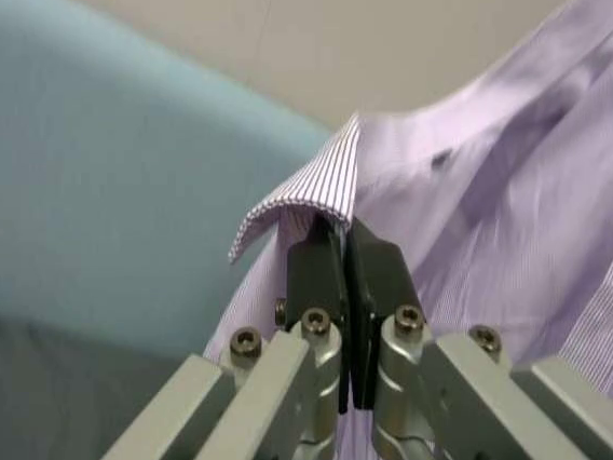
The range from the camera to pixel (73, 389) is 0.482 metres.
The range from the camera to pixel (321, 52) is 0.636 metres.
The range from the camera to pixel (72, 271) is 0.531 metres.
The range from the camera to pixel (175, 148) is 0.515 metres.
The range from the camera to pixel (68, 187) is 0.496 metres.
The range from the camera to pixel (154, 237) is 0.545 metres.
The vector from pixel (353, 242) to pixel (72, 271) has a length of 0.561 metres.
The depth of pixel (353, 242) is 0.119 metres.
